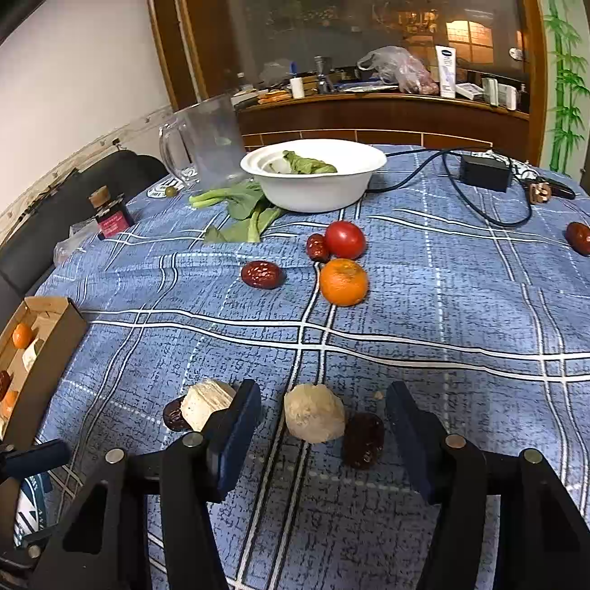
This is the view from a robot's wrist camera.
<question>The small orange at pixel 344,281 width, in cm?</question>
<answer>3.1</answer>
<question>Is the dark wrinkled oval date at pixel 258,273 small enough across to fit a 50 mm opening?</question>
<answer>yes</answer>
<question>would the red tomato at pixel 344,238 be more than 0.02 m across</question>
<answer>yes</answer>
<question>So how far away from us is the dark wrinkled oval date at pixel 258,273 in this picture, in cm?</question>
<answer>20.0</answer>
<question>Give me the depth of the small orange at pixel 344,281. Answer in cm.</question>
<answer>17.2</answer>
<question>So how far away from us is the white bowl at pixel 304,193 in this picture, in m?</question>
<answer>0.240</answer>
